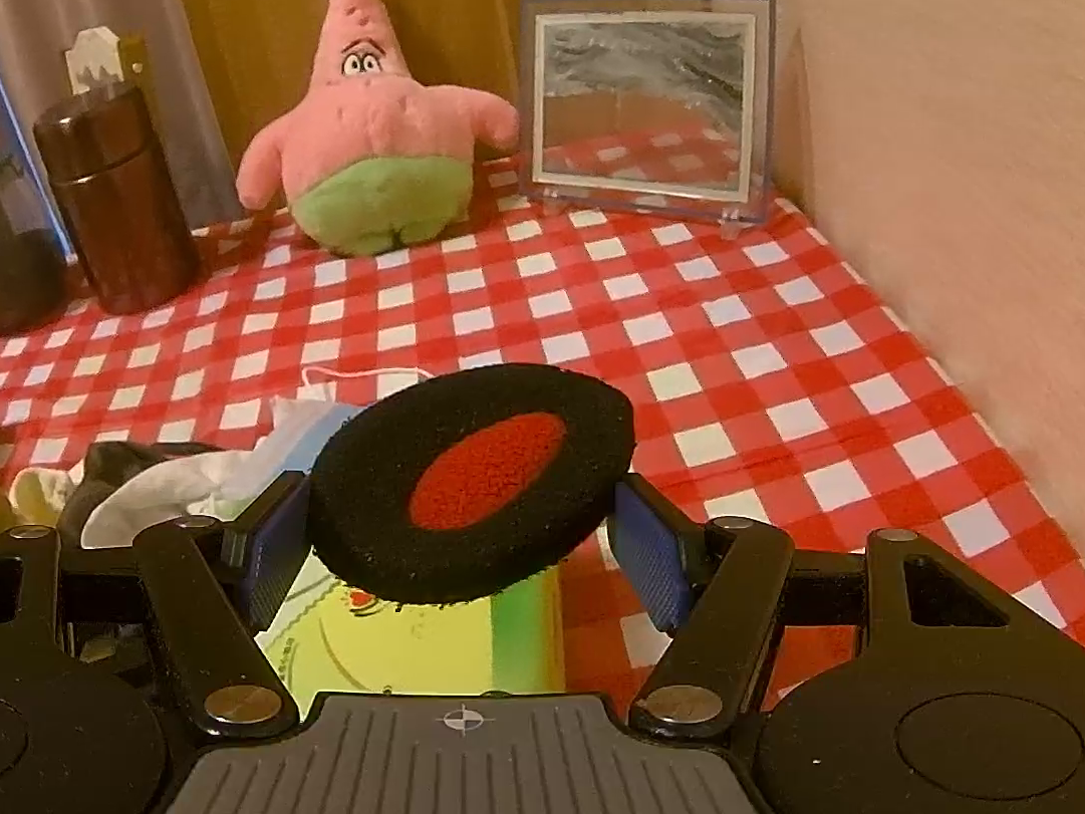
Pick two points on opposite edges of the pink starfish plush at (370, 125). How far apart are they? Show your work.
True span ≈ 15.7 cm
Opposite edges: (307, 91), (472, 180)
Span in pixels = √((472 - 307)² + (180 - 91)²) = 187 px
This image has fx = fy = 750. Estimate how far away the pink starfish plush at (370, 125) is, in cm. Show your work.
Distance from the camera = focal length × true span / span in pixels = 750 × 15.7 / 187 = 63.0 cm
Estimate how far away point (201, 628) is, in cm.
6.8
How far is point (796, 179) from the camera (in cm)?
57.3
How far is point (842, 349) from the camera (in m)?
0.41
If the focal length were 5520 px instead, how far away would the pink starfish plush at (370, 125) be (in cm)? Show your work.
Distance from the camera = focal length × true span / span in pixels = 5520 × 15.7 / 187 = 463.4 cm
